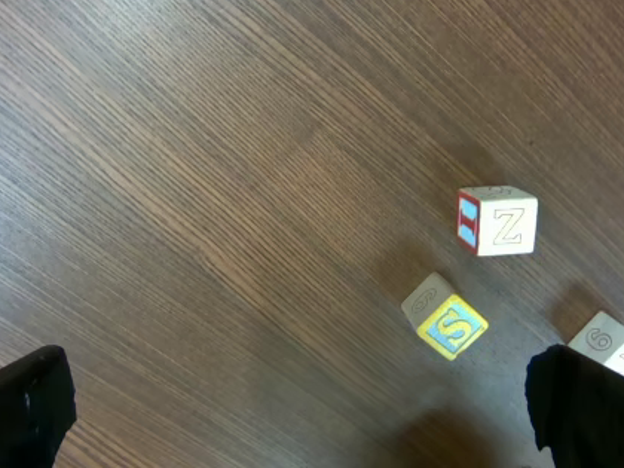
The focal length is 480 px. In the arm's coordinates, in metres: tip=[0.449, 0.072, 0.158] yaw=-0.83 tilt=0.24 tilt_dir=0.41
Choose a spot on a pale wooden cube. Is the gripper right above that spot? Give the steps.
Pale wooden cube: pixel (606, 340)
Spot straight below the gripper: (283, 193)
Offset right in the picture ≈ 0.186 m
Offset up in the picture ≈ -0.084 m
Picture right, in the arm's axes = (cos(yaw), sin(yaw)) = (cos(-0.83), sin(-0.83)) = (0.675, -0.738)
Picture up, in the arm's axes = (-sin(yaw), cos(yaw)) = (0.738, 0.675)
Move = offset right × picture right + offset up × picture up = 0.186 × (0.675, -0.738) + (-0.084) × (0.738, 0.675) = (0.064, -0.194) m
New position = tip + move = (0.449, 0.072) + (0.064, -0.194) = (0.513, -0.122) m
Length of the move = √(0.064² + (-0.194)²) = 0.204 m
Lined up (within 0.02 m)? 0.204 ≥ 0.02, so no
